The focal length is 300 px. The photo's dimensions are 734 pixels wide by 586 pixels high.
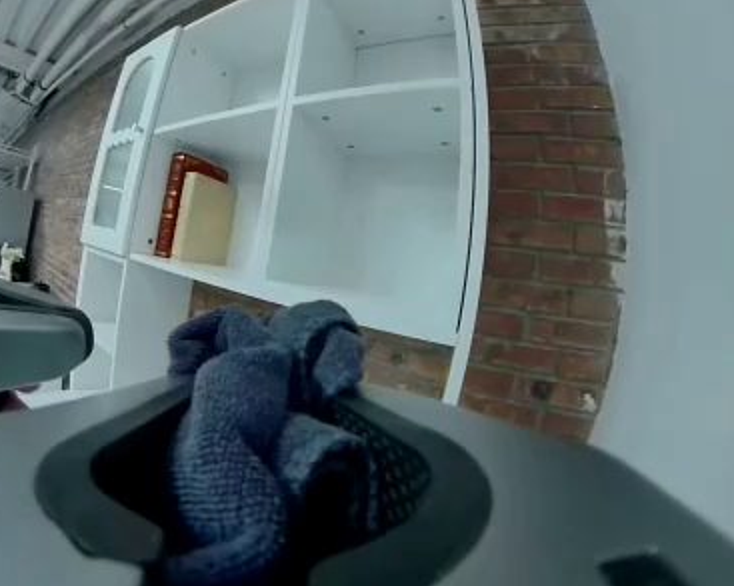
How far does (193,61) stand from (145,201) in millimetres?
426

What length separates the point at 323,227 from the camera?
590 mm

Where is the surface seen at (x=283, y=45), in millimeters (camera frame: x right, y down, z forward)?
(-179, -633, 593)

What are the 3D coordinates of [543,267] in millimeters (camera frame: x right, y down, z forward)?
(353, -41, 604)

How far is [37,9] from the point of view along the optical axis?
2.231ft

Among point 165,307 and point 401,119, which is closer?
point 401,119

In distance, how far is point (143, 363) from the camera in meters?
0.657

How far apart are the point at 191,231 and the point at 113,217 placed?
0.745 ft

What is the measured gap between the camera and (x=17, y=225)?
4.473 feet

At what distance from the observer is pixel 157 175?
56.8 cm

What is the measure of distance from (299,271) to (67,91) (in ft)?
10.430

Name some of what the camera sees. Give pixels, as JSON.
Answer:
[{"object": "cloth", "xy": [243, 427]}]

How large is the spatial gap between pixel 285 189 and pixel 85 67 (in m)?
2.567

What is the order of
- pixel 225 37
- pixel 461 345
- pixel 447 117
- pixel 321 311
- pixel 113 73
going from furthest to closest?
1. pixel 113 73
2. pixel 225 37
3. pixel 447 117
4. pixel 461 345
5. pixel 321 311

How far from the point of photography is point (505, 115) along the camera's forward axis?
599 mm

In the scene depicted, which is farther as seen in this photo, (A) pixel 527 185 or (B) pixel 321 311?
(A) pixel 527 185

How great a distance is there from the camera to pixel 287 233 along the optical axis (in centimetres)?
47.0

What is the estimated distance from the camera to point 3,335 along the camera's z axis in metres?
0.054
